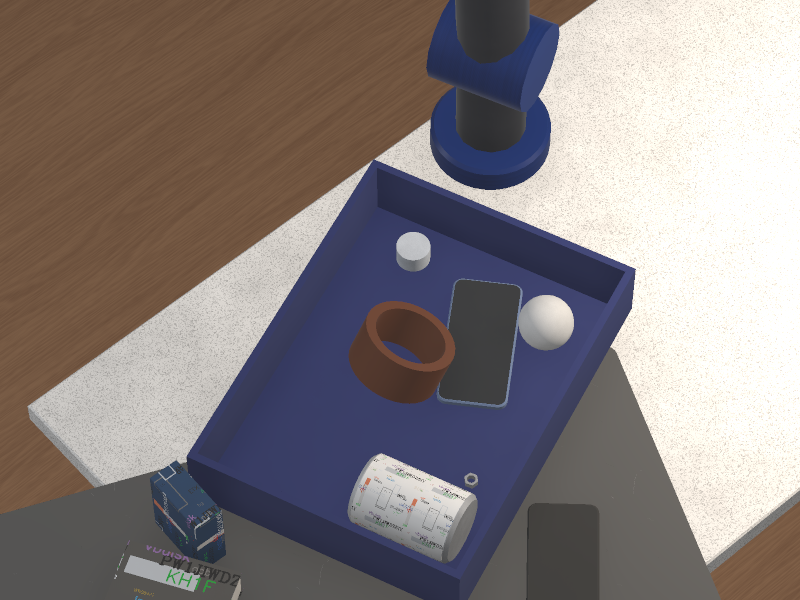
### The can near (412, 508) and the cap near (413, 251): distance, in feet?
1 ft.

### What's the range from the camera to the cap near (413, 251), in feet?
12 ft.

### Work out how far the box near (187, 514) is from the camera's viewpoint. Report lengths in feet.
11 ft.

### What's the range from the camera to the can near (412, 508), in feet?
11 ft.

### depth of the point at (362, 375)
Report lengths in feet.
11 ft.

### Estimate the depth separation of the point at (428, 101) relative to the ball near (546, 322). Report lengths in feet.
5 ft.

### Which of these is closer to the viewer: the point at (471, 449) or the point at (545, 0)?
The point at (471, 449).

### I'd like the distance from the camera to the point at (577, 375). Report lengths in feet.
11 ft.

